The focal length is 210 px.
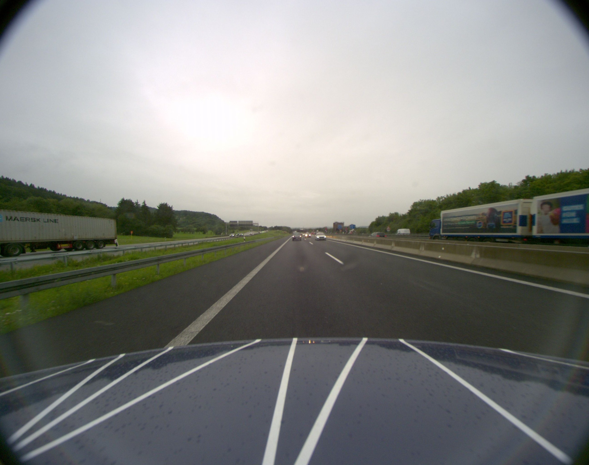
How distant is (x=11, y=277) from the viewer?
24.1 feet

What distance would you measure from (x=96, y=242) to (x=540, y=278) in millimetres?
35150

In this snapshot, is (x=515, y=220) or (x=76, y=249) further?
(x=76, y=249)

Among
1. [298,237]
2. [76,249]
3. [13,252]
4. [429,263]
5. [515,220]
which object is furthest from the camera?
[298,237]

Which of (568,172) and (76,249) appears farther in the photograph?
(568,172)

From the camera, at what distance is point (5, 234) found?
52.3 feet

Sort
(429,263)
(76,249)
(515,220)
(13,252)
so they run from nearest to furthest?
(429,263)
(515,220)
(13,252)
(76,249)

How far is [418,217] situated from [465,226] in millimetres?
67193

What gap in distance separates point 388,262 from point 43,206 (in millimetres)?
86081

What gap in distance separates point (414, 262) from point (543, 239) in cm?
1046

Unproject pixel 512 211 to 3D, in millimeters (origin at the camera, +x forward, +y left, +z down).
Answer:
(15158, -15852, -1723)

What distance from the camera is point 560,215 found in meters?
12.4

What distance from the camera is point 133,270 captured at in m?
6.90

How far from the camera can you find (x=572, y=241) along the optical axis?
12.6 m

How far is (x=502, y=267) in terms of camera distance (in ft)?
23.4

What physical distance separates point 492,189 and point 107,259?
74632 millimetres

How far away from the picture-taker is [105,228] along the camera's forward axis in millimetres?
25344

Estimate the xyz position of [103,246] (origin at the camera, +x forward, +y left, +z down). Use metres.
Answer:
(25.06, 23.22, 1.47)

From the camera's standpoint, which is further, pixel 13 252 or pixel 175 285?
pixel 13 252

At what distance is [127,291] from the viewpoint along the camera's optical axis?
20.8ft

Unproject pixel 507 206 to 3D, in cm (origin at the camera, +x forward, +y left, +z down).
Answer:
(1551, -1586, -214)

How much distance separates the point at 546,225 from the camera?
13.0 meters

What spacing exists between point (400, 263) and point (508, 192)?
59.3 metres
